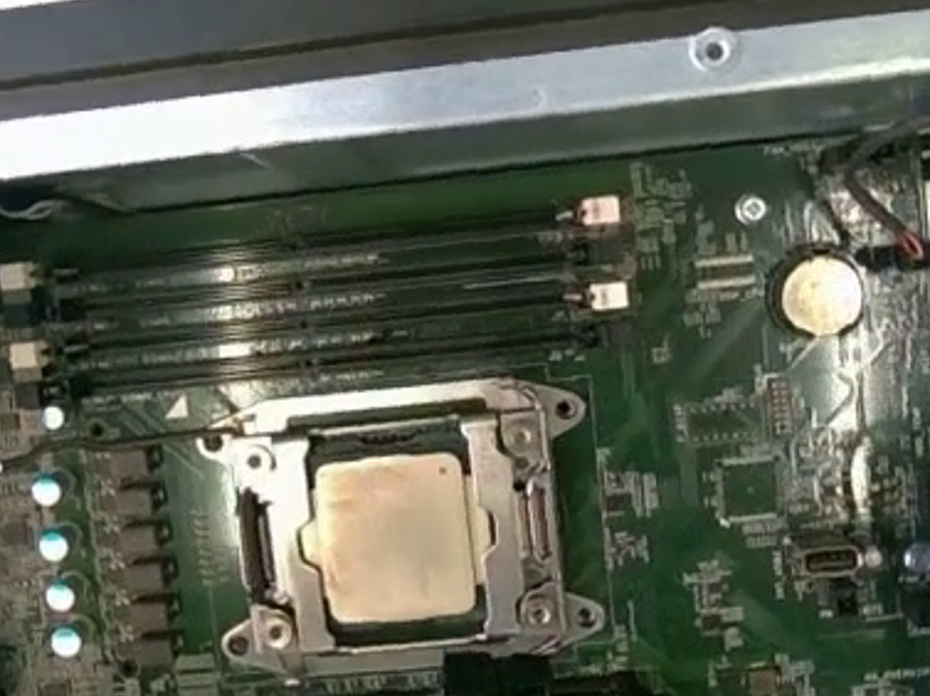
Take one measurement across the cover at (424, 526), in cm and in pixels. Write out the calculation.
True span ≈ 8.3 cm
Opposite edges: (239, 545), (555, 513)
Span in the image = √((555 - 239)² + (545 - 513)²) = 318 px
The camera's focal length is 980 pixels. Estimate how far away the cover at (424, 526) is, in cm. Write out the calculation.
Depth = focal length · true span / span in the image = 980 · 8.3 / 318 = 25.6 cm
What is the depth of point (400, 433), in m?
0.254
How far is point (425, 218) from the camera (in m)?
0.253
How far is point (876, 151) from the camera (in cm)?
24.0
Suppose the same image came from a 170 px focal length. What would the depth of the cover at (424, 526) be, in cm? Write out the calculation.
Depth = focal length · true span / span in the image = 170 · 8.3 / 318 = 4.4 cm
